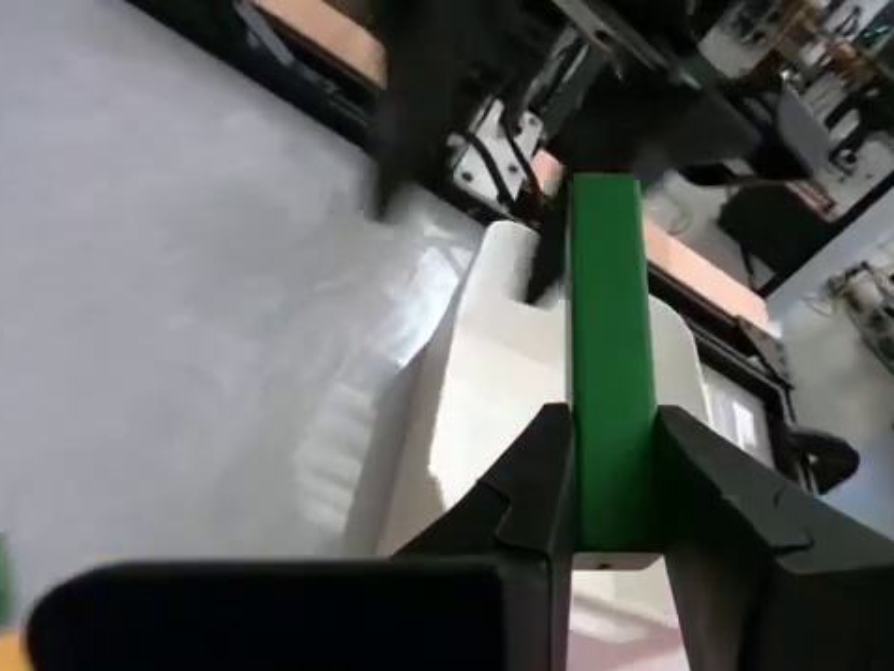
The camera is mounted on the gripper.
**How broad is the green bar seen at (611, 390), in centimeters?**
1.4 cm

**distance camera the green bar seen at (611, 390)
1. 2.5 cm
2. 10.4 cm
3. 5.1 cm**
2. 10.4 cm

